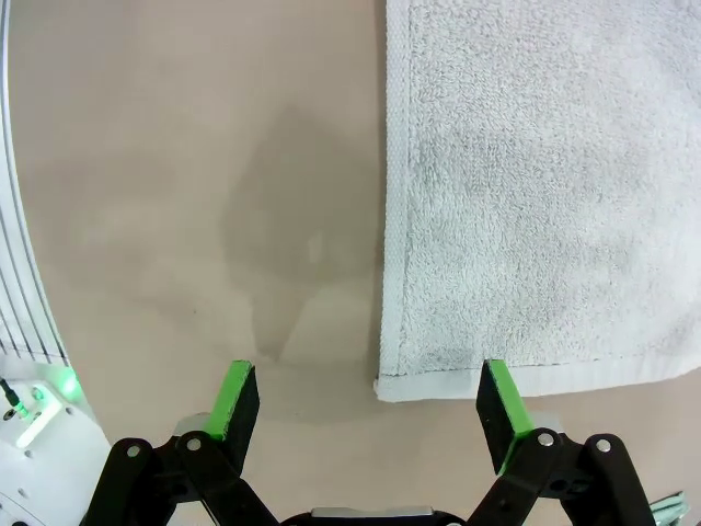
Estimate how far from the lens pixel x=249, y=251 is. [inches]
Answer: 5.5 in
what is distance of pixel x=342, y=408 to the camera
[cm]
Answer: 16.9 cm
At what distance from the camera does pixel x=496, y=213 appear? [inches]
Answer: 5.2 in
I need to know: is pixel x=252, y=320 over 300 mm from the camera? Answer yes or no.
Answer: no
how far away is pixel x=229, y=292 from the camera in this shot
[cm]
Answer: 14.5 cm
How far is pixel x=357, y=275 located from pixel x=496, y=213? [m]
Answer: 0.054 m
